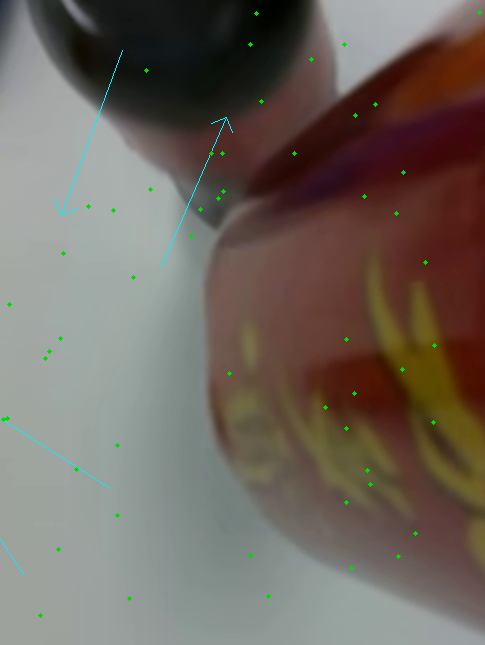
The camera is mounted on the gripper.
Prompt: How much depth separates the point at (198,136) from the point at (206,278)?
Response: In this image, the point at (206,278) is behind the point at (198,136) by roughly 14.5cm.

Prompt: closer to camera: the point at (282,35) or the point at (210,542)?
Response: Of the point at (282,35) and the point at (210,542), the one in front from the camera's view is the point at (282,35).

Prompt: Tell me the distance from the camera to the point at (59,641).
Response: The point at (59,641) is at a depth of 42.6cm.

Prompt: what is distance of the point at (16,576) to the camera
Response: In camera coordinates, the point at (16,576) has a depth of 43.0cm.

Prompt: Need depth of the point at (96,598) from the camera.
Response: By my estimate, the point at (96,598) is 42.4cm from the camera.

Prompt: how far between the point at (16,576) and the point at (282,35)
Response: The vector from the point at (16,576) to the point at (282,35) has a length of 24.6cm.

